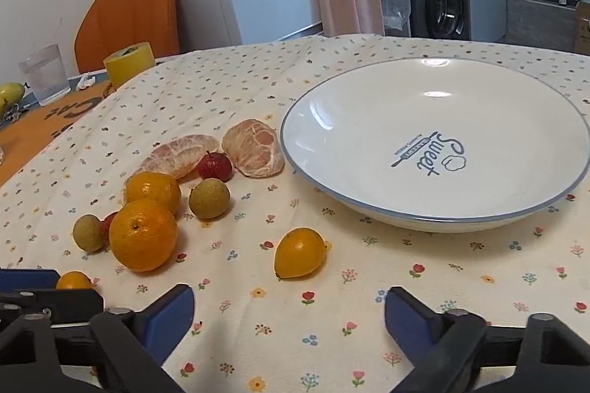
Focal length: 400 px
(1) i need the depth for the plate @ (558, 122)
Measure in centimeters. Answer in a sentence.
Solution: From the lens, the plate @ (558, 122) is about 22.5 centimeters away.
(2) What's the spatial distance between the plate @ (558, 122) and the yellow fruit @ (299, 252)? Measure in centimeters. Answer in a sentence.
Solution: A straight line from the plate @ (558, 122) to the yellow fruit @ (299, 252) would be 20.0 centimeters long.
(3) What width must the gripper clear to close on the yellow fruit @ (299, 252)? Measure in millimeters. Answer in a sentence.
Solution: Width-wise, the yellow fruit @ (299, 252) comes in at 27 millimeters.
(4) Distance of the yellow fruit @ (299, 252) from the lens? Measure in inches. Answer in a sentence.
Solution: From the lens, the yellow fruit @ (299, 252) is about 7.9 inches away.
